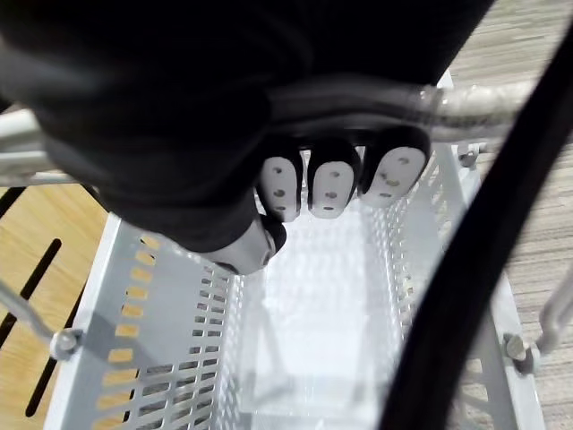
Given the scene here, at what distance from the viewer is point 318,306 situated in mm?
350

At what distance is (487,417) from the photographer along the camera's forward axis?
6.30 inches

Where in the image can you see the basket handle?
(466, 100)

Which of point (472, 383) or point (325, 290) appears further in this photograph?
point (325, 290)

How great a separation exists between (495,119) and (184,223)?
3.32 inches

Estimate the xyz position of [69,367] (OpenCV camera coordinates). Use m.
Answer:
(-0.124, 0.084, 0.159)

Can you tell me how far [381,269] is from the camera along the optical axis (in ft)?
1.141

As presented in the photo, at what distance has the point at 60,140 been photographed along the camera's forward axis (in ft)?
0.166

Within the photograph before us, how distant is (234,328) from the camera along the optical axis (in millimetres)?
355

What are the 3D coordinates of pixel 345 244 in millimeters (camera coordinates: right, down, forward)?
(91, 26, 373)

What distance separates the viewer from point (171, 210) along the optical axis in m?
0.068

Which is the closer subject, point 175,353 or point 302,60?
point 302,60

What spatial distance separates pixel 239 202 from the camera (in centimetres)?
7.3

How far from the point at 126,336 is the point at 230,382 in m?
0.177

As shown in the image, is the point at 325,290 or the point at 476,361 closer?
the point at 476,361

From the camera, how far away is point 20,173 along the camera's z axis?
0.085m
